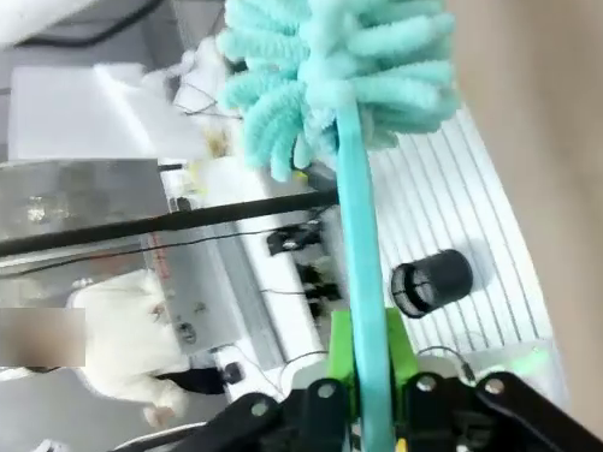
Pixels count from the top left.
Depth to pixel x=482, y=180, please.
Answer:
roughly 554mm
How much farther away does pixel x=516, y=325 sit than pixel x=403, y=109?
Answer:
roughly 398mm
what is distance of pixel x=99, y=409 to the camera
Answer:
roughly 2243mm
Is the distance from the camera to pixel x=88, y=105 smaller than the distance from the camera to pixel x=17, y=170?
Answer:
yes
How far off is pixel x=284, y=325 from whoever took this picture?
Answer:
roughly 878mm
